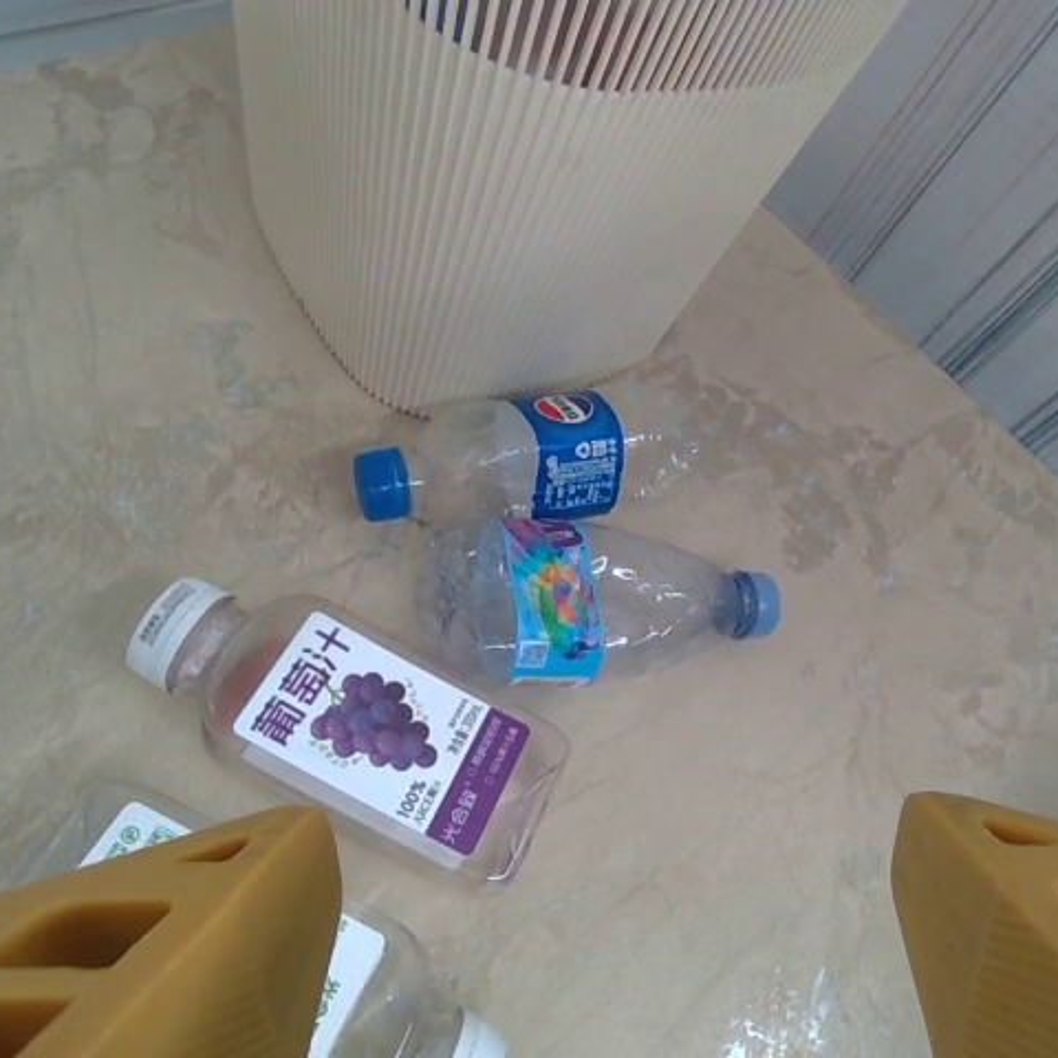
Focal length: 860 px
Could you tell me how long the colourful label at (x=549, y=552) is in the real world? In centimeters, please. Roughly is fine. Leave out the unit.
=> 7
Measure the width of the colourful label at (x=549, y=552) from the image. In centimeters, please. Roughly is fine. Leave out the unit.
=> 3
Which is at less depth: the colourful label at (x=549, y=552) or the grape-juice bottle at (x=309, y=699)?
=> grape-juice bottle
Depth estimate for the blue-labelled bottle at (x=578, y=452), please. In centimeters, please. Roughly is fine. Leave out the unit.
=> 38
